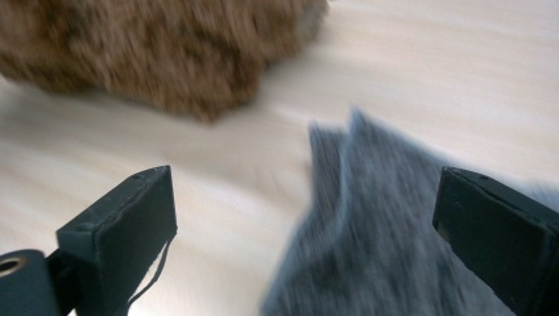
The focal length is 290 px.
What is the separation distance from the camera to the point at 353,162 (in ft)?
0.557

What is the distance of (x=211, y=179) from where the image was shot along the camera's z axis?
0.212 m

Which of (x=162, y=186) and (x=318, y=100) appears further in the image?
(x=318, y=100)

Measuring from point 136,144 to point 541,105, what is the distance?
1.079 ft

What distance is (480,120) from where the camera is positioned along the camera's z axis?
0.225 m

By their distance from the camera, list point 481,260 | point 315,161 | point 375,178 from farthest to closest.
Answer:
1. point 315,161
2. point 375,178
3. point 481,260

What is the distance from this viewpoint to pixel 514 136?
21.5cm

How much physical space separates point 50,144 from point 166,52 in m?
0.136

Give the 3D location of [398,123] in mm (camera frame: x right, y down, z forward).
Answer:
(96, -28, 228)

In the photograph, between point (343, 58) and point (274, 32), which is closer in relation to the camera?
point (274, 32)

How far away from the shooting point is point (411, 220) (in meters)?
0.163

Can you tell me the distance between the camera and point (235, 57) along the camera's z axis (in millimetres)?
211

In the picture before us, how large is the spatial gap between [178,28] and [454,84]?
8.95 inches

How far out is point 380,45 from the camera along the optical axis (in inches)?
11.03

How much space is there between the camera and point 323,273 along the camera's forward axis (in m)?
0.160

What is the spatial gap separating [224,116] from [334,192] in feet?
0.389

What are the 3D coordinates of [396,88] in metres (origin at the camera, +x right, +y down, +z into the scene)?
(0.102, -0.060, 0.248)

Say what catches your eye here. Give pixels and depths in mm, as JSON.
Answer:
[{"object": "grey cloth", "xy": [369, 217], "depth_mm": 165}]
